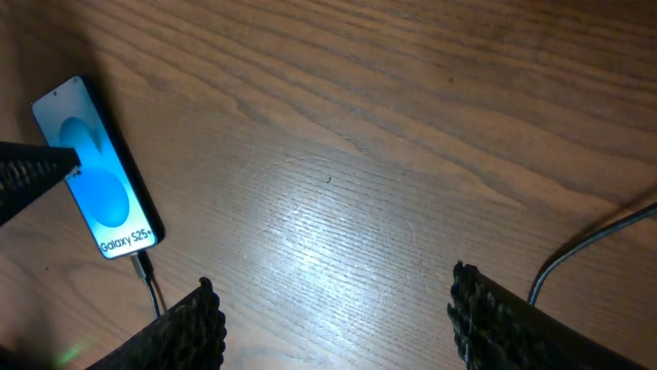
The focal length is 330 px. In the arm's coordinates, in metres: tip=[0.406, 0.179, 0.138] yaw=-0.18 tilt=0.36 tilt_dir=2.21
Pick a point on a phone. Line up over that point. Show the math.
Phone: pixel (108, 189)
Where the gripper would land: (381, 196)
Gap right in the image ~ -0.236 m
Gap up in the image ~ -0.006 m (measured in the arm's xy plane; from this camera angle, the point appears above the landing spot)
Image right, in the arm's axes = (cos(yaw), sin(yaw)) = (cos(-0.18), sin(-0.18)) = (0.984, -0.179)
Image up, in the arm's axes = (-sin(yaw), cos(yaw)) = (0.179, 0.984)
Move = gap right * image right + gap up * image up = -0.236 * (0.984, -0.179) + (-0.006) * (0.179, 0.984) = (-0.233, 0.036) m
Target = tip + move = (0.406, 0.179) + (-0.233, 0.036) = (0.173, 0.215) m
Distance to move = sqrt((-0.233)**2 + 0.036**2) = 0.236 m
Lined up before moving (within 0.02 m)? 0.236 >= 0.02, so no
